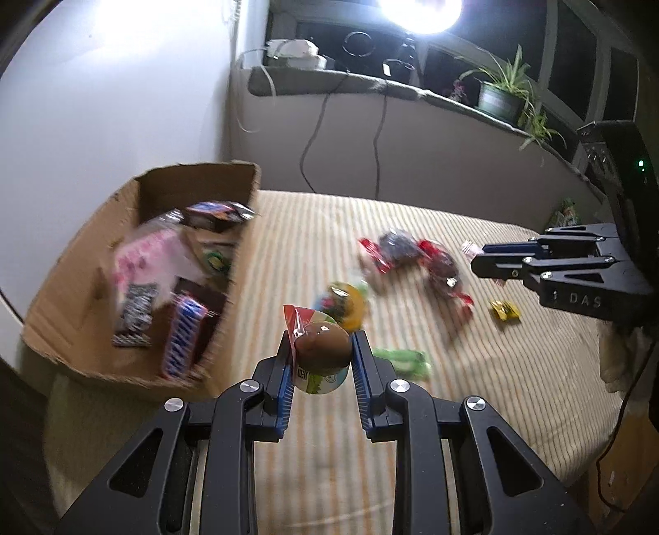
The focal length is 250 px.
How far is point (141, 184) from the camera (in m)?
0.246
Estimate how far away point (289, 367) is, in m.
0.091
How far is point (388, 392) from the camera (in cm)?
7.5
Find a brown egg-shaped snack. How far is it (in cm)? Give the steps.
Position in the image: (323, 350)
Endpoints: (320, 321), (326, 376)
Apparent size = √((326 − 320)² + (376 − 321)²) = 55 px
Real size ≈ 2.3 cm
Depth = focal length × real size / apparent size = 250 × 2.3 / 55 = 10.5 cm
